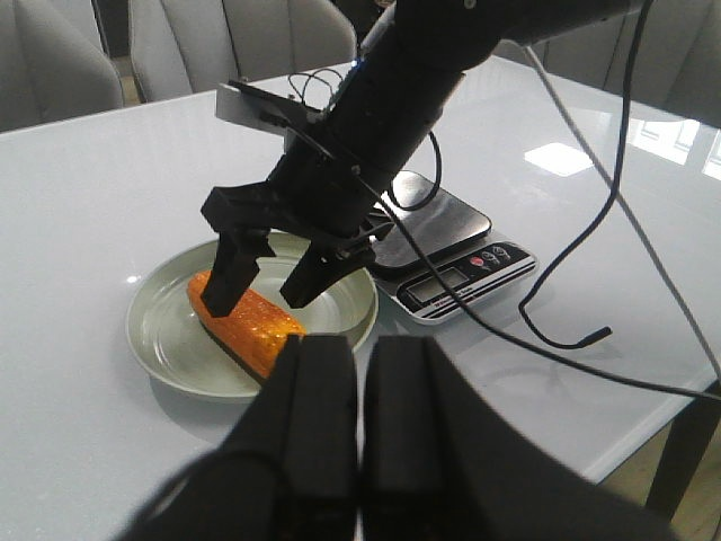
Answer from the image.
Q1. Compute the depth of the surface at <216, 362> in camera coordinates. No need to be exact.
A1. 42 centimetres

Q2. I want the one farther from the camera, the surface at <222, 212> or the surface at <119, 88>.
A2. The surface at <119, 88>

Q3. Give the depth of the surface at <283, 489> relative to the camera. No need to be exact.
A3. 7 centimetres

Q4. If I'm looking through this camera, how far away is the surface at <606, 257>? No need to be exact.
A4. 55 centimetres

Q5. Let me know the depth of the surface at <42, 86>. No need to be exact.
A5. 98 centimetres

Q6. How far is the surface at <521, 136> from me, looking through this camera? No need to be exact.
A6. 78 centimetres

